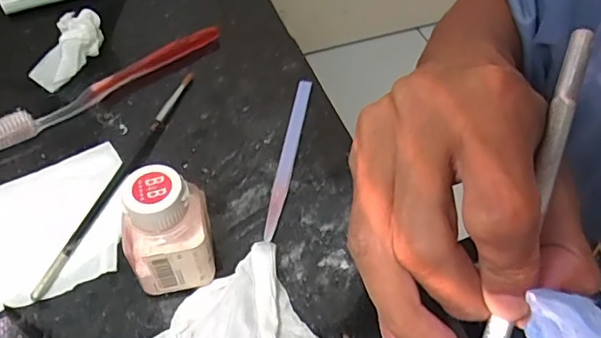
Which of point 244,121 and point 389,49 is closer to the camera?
point 244,121

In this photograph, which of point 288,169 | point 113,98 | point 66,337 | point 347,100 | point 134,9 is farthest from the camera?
point 347,100

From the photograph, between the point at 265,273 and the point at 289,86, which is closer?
the point at 265,273

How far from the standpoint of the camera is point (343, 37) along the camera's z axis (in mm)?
1629

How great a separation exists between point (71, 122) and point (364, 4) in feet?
4.759

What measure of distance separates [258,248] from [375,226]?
5.12 inches

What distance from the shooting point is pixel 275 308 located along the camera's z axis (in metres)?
0.285

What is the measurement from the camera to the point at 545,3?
34.1 centimetres

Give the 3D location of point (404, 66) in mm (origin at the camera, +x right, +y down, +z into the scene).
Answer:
(334, -333, 1747)

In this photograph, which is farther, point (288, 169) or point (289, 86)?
point (289, 86)

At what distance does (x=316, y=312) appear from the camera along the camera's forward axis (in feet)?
0.955

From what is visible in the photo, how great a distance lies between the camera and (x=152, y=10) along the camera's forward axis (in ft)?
1.500

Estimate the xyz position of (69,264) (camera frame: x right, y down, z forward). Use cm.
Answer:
(-13.0, 5.4, 30.2)

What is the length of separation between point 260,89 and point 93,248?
0.538ft

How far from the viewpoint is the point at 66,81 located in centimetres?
39.6

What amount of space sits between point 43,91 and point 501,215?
14.16 inches

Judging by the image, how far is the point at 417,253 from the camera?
0.165m

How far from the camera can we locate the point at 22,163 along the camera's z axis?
0.360 m

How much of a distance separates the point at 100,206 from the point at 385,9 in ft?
5.168

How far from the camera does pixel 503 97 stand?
0.162m

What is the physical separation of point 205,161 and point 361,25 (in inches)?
55.40

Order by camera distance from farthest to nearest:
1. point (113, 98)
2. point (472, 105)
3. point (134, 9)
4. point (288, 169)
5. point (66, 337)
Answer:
point (134, 9) → point (113, 98) → point (288, 169) → point (66, 337) → point (472, 105)

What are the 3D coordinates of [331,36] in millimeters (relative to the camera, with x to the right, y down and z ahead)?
(92, -396, 1604)
